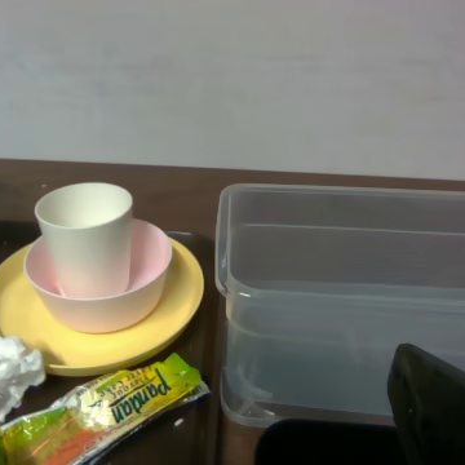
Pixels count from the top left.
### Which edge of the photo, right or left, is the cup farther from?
right

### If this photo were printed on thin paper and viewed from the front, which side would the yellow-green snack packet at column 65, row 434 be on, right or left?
left

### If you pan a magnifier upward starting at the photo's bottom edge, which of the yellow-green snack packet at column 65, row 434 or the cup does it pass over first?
the yellow-green snack packet

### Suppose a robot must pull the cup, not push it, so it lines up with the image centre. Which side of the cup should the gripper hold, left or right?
right

